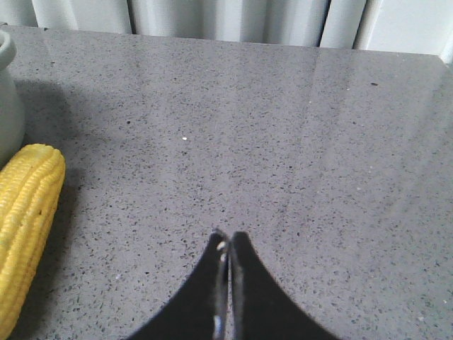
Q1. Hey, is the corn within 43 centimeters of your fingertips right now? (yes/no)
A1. Yes

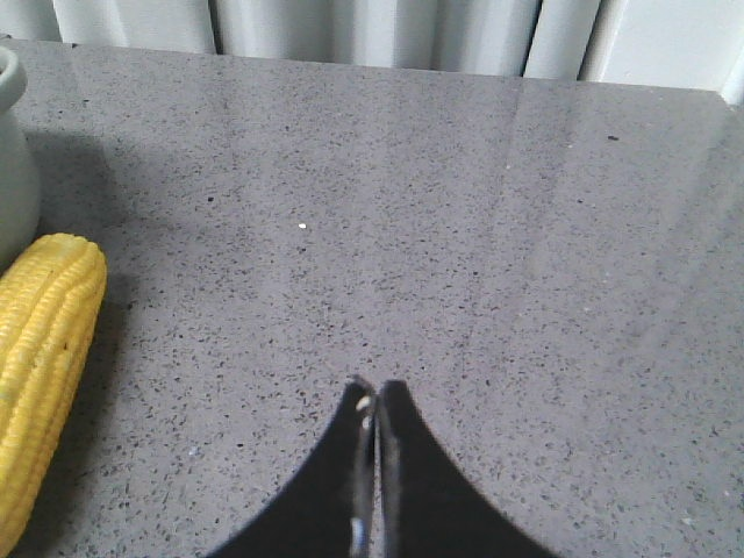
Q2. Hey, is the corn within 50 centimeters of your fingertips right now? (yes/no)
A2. Yes

